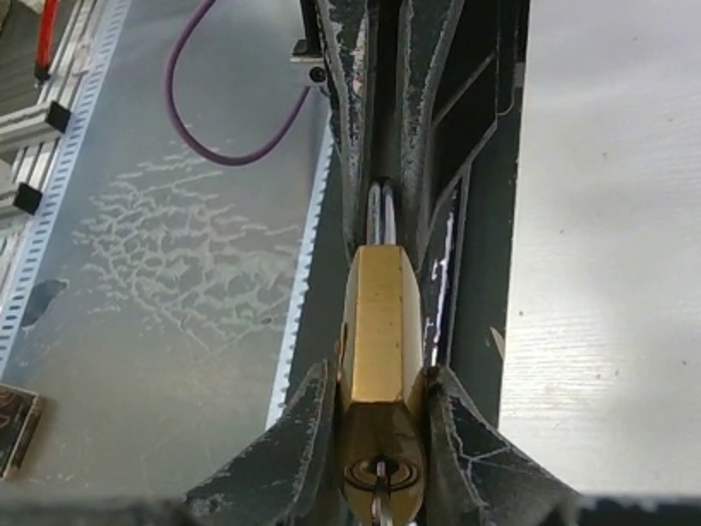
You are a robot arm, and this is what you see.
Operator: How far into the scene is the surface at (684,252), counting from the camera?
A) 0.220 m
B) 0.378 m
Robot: B) 0.378 m
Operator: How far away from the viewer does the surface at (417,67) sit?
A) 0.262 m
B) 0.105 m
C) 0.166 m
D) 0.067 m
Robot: C) 0.166 m
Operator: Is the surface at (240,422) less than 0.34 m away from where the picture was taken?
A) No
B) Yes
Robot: A) No
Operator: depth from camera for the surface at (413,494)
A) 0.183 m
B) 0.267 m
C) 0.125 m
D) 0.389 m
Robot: C) 0.125 m
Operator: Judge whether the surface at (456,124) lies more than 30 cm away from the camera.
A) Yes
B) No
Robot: B) No
